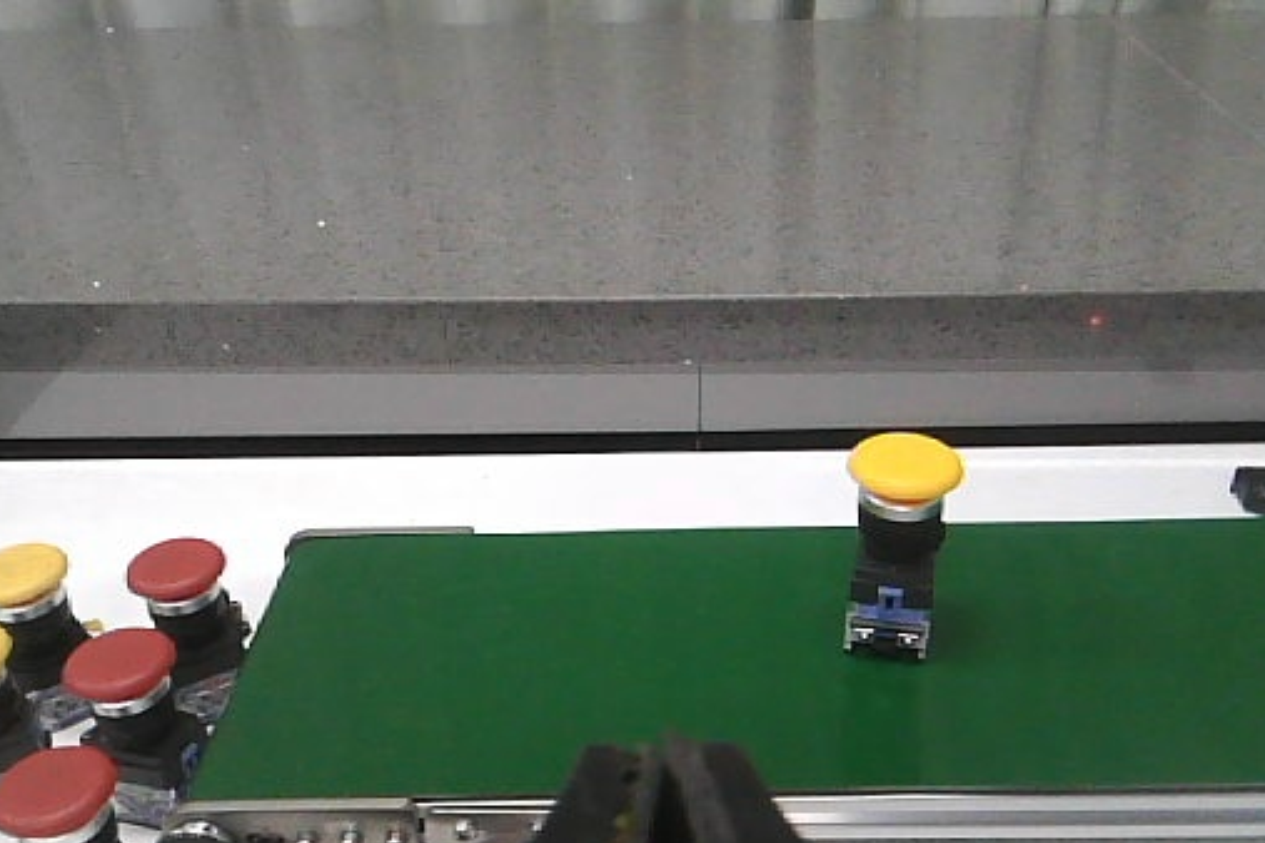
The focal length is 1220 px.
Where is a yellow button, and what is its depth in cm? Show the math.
Pixel: (909, 467)
Edges: (849, 467), (961, 467)
Apparent size = 961 - 849 = 112 px
True size ≈ 3.7 cm
Distance from the camera = focal length · true size / apparent size = 1220 · 3.7 / 112 = 40.3 cm
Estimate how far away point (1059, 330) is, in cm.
65.4
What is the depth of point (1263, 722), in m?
0.410
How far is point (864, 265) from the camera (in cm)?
67.2
